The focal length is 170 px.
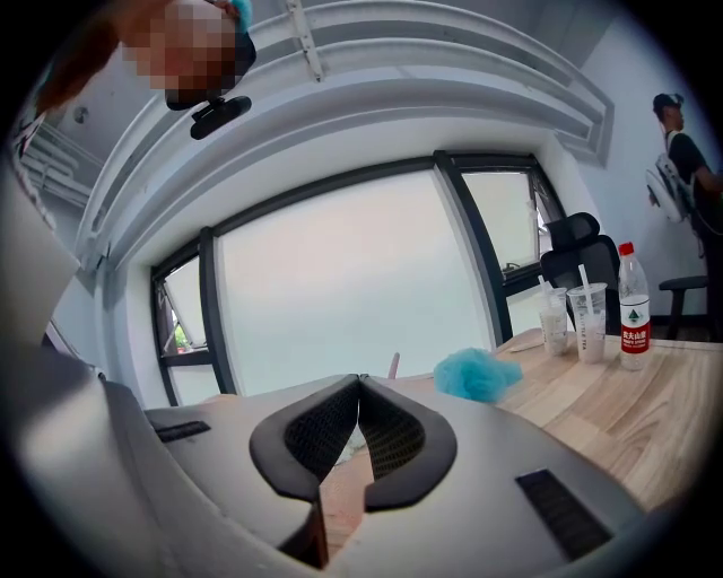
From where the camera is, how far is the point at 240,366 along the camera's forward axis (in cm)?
91.2

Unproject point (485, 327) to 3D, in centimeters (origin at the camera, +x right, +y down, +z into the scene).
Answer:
(69.0, 21.2, 81.0)

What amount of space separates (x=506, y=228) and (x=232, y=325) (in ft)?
6.369

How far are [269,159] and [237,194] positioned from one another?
30.9cm

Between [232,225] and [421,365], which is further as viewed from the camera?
[232,225]

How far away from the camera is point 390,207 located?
91.7 centimetres

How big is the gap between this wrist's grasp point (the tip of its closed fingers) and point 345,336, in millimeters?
791

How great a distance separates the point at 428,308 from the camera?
847mm

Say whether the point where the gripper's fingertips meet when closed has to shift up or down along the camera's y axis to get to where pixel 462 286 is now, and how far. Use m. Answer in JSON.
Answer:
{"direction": "up", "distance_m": 0.072}

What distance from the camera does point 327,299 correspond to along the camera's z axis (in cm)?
89.6

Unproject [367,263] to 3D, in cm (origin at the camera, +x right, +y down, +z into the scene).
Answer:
(3.8, -13.9, 89.7)

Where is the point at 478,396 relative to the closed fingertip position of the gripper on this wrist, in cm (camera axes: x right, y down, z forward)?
(23.3, 15.3, 15.0)

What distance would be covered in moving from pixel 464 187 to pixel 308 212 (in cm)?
92.5

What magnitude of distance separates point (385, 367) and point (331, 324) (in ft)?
1.192

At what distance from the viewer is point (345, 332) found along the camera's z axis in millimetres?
872

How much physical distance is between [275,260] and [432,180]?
1084 millimetres

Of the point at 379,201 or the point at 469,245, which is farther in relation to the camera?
the point at 379,201

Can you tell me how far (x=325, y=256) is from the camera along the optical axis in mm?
920

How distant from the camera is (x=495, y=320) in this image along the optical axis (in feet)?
2.416

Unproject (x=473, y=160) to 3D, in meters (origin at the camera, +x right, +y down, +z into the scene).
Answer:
(0.726, -0.828, 0.817)

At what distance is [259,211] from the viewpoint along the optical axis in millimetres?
932

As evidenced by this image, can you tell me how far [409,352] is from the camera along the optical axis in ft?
2.737

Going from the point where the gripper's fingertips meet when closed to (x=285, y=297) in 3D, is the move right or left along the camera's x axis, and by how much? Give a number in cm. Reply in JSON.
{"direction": "left", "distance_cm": 42.1}

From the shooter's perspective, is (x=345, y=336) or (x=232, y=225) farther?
(x=232, y=225)

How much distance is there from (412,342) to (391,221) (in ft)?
2.186
